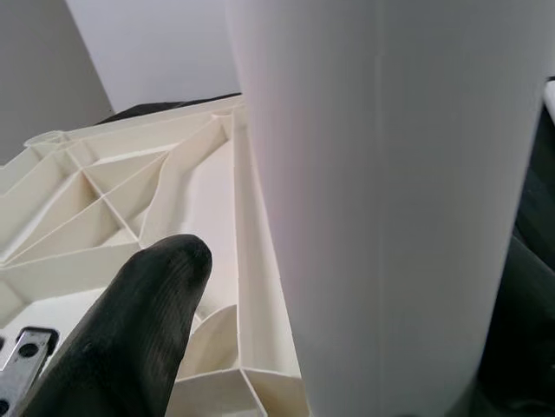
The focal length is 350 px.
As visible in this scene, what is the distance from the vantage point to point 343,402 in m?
0.065

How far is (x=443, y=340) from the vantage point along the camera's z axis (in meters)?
0.057

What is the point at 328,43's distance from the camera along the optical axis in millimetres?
45

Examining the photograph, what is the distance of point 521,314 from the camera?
57mm

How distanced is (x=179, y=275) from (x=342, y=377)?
0.131 ft

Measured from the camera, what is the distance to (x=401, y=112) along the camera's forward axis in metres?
0.047

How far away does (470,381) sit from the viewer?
6.1cm

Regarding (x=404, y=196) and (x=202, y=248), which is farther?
(x=202, y=248)

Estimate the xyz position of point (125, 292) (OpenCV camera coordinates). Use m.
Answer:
(-0.029, 0.017, 0.066)

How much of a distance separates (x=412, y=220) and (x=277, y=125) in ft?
0.084

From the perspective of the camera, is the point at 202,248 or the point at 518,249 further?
the point at 202,248

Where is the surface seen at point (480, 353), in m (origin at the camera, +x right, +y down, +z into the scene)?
(0.035, 0.025, 0.060)

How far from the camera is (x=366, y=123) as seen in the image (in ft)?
0.159

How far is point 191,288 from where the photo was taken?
0.081m

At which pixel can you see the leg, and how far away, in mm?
(390,199), 53 mm
